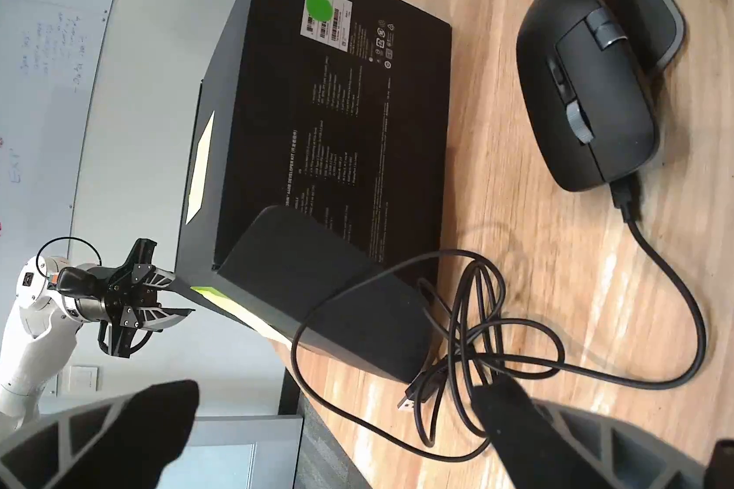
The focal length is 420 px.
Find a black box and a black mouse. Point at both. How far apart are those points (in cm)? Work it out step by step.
Black box: at (324, 94), depth ~ 26.1 cm
Black mouse: at (600, 31), depth ~ 15.5 cm
Difference in the image plane ~ 11.5 cm
Depth difference = 26.1 - 15.5 = 10.6 cm
Total distance = sqrt(difference in the image plane**2 + depth difference**2) = sqrt(11.5**2 + 10.6**2) = 15.6 cm
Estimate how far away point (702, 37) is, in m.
0.149
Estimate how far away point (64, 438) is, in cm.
7.2
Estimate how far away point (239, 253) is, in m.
0.228
